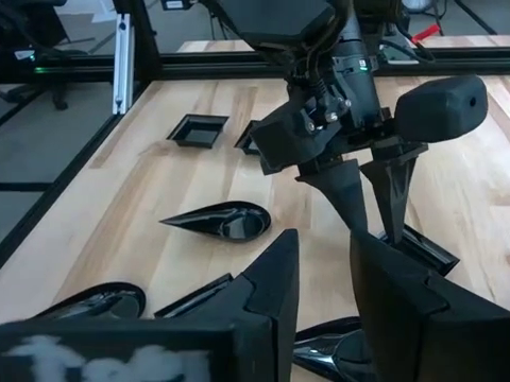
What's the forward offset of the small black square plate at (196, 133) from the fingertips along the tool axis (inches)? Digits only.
13.8
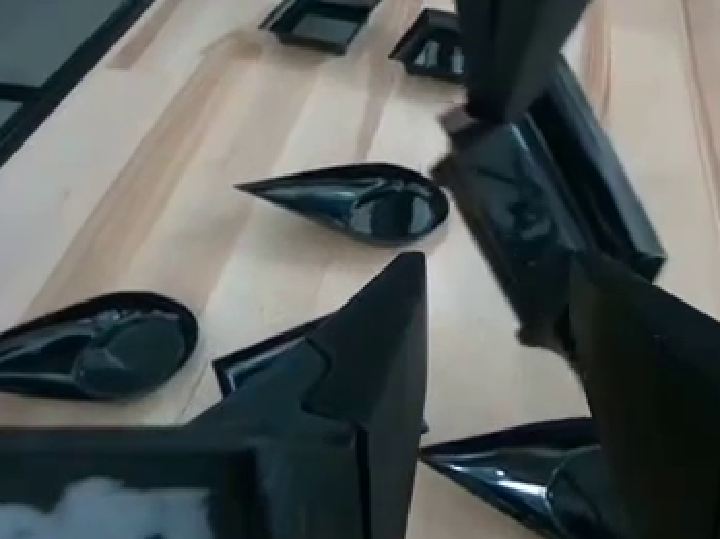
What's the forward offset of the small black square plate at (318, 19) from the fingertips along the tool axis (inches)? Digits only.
14.1
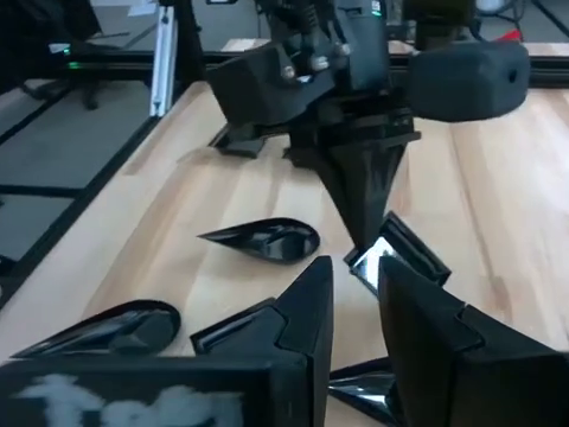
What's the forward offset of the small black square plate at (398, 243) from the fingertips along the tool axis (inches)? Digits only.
5.5
